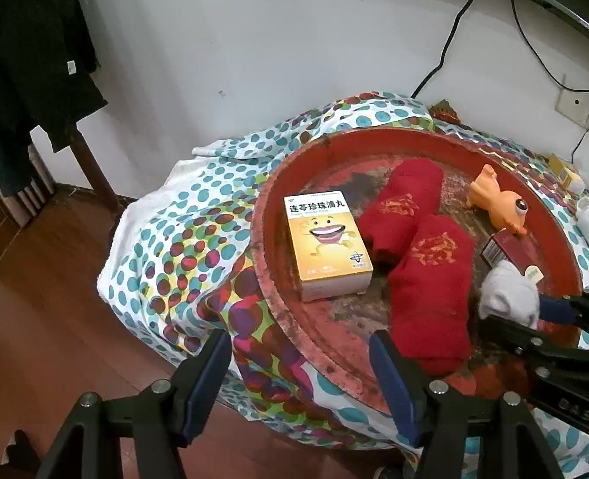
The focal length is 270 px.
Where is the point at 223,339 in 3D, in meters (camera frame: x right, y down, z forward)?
(-0.029, 0.041, 0.101)

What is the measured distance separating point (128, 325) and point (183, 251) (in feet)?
0.584

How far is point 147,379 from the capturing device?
718mm

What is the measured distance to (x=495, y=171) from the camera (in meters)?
0.255

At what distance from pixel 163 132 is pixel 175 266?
60.3 cm

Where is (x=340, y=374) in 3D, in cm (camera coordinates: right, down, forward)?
(2.4, 6.8, 12.2)

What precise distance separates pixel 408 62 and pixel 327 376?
0.504 metres

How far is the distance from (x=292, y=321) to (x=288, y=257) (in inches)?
3.02

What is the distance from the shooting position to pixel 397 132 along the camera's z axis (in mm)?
295

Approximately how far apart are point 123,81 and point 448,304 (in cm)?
98.3

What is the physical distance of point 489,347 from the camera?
15.1 centimetres

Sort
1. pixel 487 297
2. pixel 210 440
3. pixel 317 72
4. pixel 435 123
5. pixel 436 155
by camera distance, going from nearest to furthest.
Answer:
pixel 487 297 < pixel 436 155 < pixel 435 123 < pixel 317 72 < pixel 210 440

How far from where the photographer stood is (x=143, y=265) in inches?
14.90

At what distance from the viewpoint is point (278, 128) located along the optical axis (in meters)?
0.564

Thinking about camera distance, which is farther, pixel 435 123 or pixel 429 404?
pixel 435 123

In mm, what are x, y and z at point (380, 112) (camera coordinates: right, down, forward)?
(131, -200, 369)

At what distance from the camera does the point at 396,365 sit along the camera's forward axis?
82 mm

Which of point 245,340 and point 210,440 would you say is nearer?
point 245,340

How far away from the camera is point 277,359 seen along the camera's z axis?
0.578 ft

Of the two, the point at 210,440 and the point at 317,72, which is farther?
the point at 210,440

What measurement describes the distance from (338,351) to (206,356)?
0.340 feet

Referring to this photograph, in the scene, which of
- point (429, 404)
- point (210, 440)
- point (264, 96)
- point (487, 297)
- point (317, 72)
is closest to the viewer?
point (429, 404)

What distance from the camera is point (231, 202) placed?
0.433 meters
